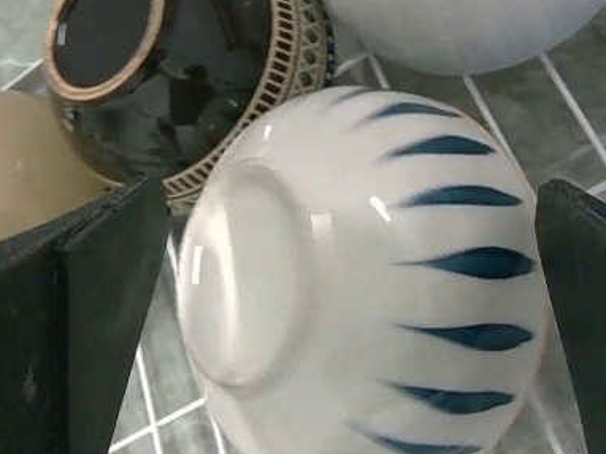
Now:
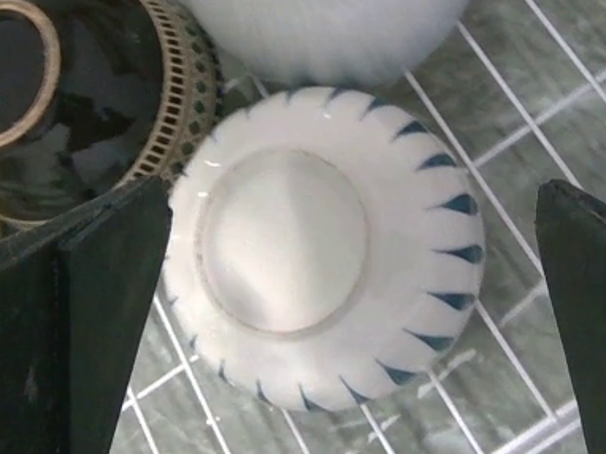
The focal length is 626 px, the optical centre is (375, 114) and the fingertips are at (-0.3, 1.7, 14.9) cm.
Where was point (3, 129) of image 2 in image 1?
[103, 80]
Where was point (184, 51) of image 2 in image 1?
[295, 17]
